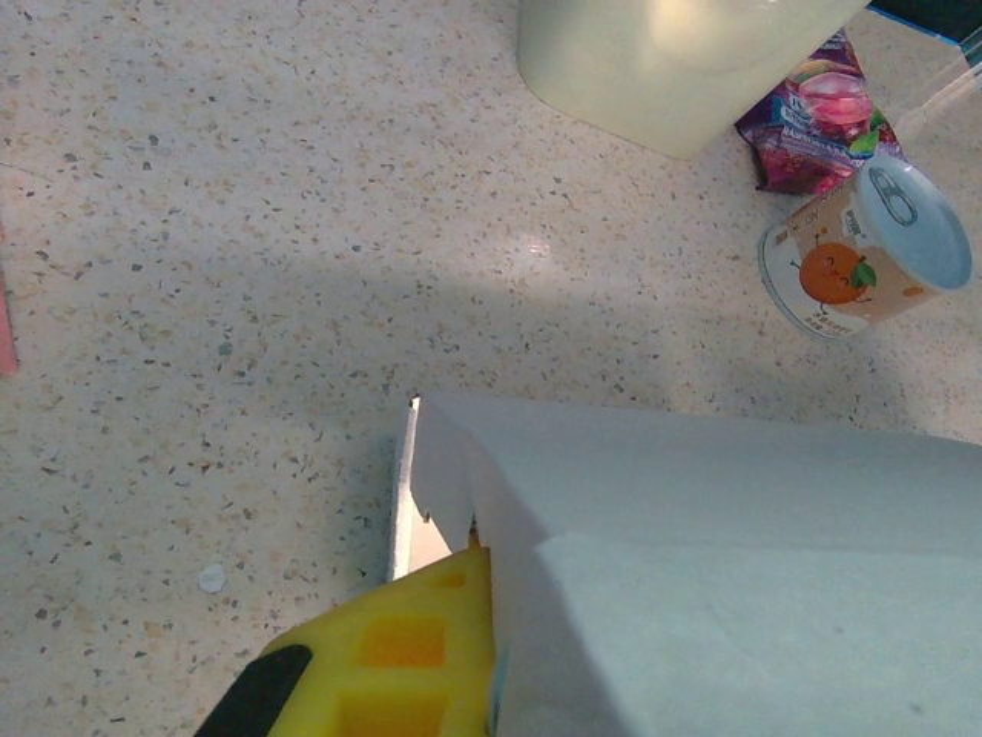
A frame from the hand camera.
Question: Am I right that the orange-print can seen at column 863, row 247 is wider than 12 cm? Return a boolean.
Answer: false

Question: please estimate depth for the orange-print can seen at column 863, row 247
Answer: 27.4 cm

